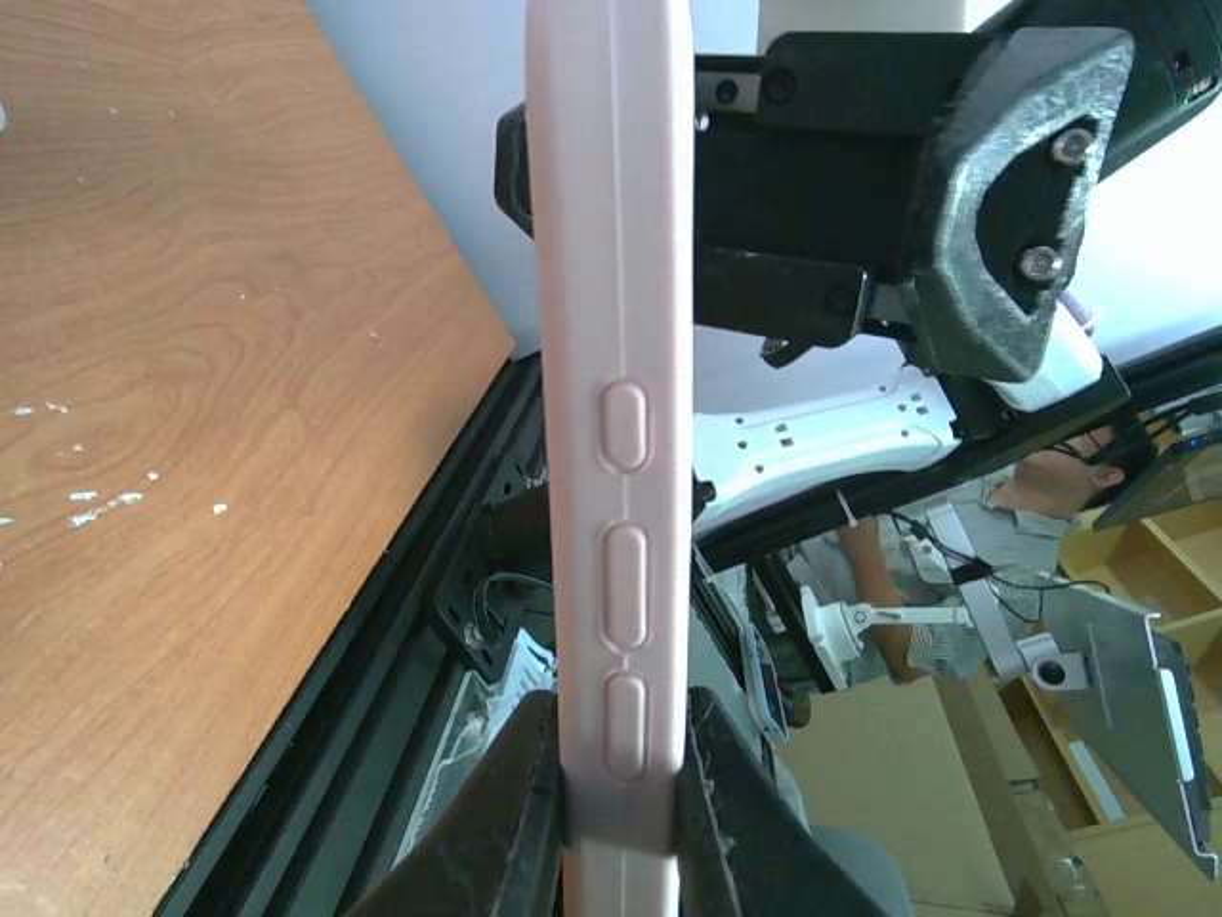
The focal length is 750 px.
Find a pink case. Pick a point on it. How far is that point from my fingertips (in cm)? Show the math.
Where the fingertips would meet: at (615, 734), depth ≈ 9.5 cm
Pink case: at (608, 65), depth ≈ 5.6 cm
Ahead = object depth − fingertip depth = 5.6 − 9.5 = -3.9 cm
Right of the fingertips ≈ -0.1 cm
Down from the fingertips ≈ -6.5 cm
Distance = √(ahead² + right² + down²) = √((-3.9)² + (-0.1)² + (-6.5)²) = 7.6 cm
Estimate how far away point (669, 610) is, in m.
0.07
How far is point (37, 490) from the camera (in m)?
0.26
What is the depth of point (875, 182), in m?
0.17
